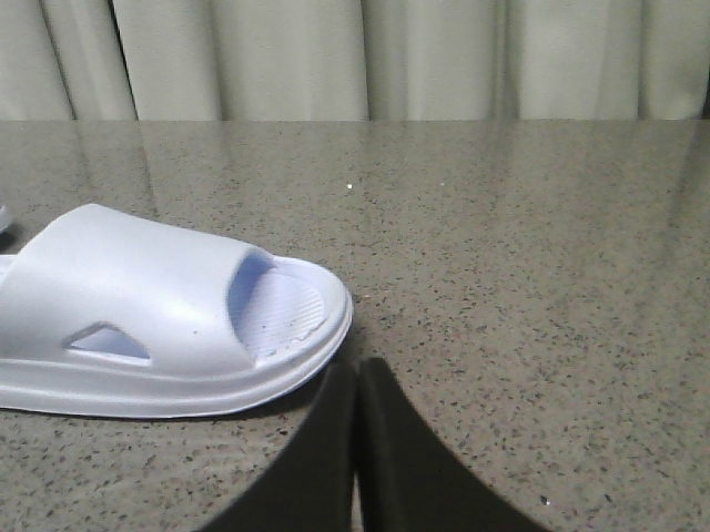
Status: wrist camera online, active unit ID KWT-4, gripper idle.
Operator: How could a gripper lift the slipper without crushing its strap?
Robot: Gently grip the sole's edge
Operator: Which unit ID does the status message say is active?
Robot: KWT-4
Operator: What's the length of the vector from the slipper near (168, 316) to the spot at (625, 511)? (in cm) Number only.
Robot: 16.5
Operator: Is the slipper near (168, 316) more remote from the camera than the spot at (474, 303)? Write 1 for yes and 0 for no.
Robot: 0
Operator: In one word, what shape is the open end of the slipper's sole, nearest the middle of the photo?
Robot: Rounded
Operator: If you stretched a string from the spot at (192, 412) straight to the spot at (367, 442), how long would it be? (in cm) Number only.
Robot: 13.6
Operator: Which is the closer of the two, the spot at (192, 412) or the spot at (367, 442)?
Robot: spot at (367, 442)
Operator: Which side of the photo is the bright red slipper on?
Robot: The left, but it's white, not red
